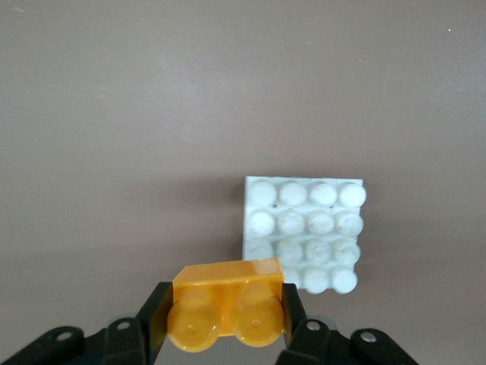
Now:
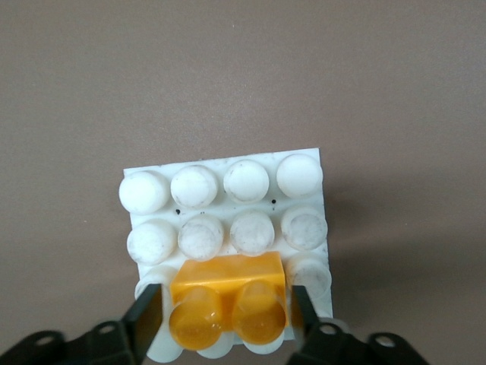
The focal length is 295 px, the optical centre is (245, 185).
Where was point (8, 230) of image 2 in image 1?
[164, 206]
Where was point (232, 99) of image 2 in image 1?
[319, 145]
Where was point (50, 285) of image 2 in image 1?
[186, 243]
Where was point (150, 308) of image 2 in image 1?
on the gripper
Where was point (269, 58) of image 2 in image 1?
[344, 124]
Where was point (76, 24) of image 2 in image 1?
[232, 84]
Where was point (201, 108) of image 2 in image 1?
[300, 147]
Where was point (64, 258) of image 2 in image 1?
[198, 227]
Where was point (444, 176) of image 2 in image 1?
[426, 204]
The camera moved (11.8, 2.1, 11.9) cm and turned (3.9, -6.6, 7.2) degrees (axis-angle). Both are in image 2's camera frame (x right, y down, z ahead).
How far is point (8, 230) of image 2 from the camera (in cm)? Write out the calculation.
Same point in image 1: (164, 206)
Lens distortion: small
Corrected for the turn = (164, 206) rotated by (-3.9, 6.6, -7.2) degrees = (203, 233)
Shift in x = 203 - 8 = 195 px
Pixels from centre = 203 - 245 = -42 px
Depth = (focal length * move right - pixels from centre * move ahead) / shift = (295 * 11.8 - (-42) * 11.9) / 195 = (3481 - (-499.8)) / 195 = 3980.8 / 195 = 20.4 cm
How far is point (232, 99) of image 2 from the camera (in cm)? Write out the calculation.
Same point in image 1: (319, 145)
Lens distortion: small
Corrected for the turn = (319, 145) rotated by (-3.9, 6.6, -7.2) degrees = (351, 153)
Shift in x = 351 - 232 = 119 px
Pixels from centre = 351 - 245 = 106 px
Depth = (focal length * move right - pixels from centre * move ahead) / shift = (295 * 11.8 - 106 * 11.9) / 119 = (3481 - 1261.4) / 119 = 2219.6 / 119 = 18.7 cm
